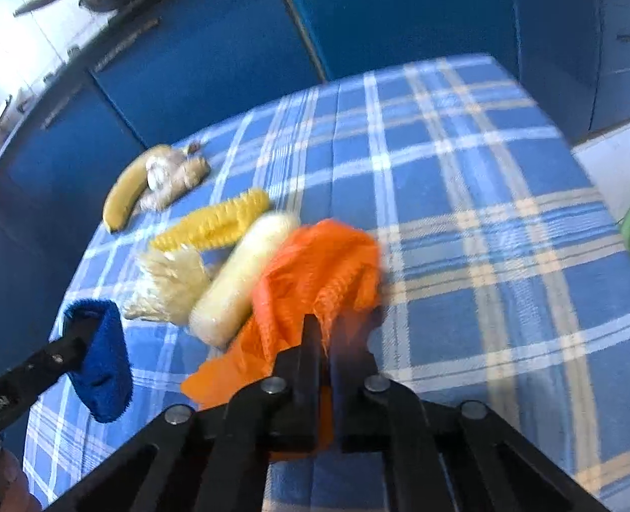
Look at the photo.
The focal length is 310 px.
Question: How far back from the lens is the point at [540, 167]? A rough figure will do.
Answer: 6 in

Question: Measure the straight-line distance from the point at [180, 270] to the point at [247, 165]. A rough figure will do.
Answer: 6 in

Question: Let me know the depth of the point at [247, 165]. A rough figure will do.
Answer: 11 in

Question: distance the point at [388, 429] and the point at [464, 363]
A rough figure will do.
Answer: 3 in

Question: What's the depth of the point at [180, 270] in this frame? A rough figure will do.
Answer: 6 in

